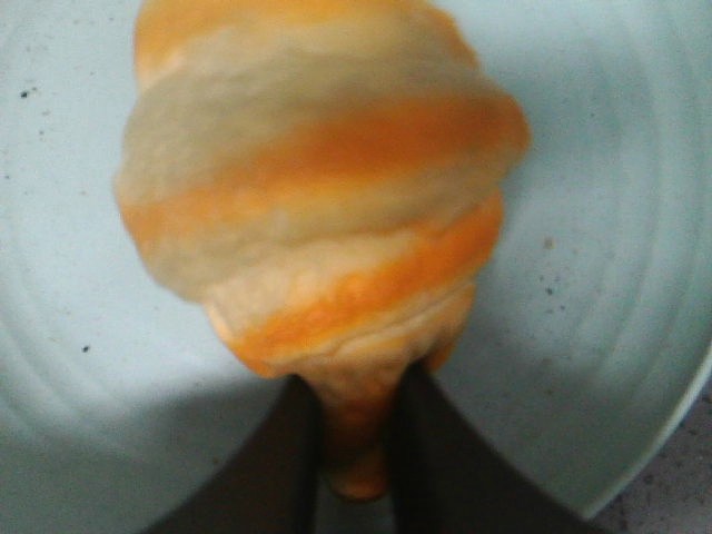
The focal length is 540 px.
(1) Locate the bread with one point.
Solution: (x=323, y=211)
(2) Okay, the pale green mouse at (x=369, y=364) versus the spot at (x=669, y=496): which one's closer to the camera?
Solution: not in frame
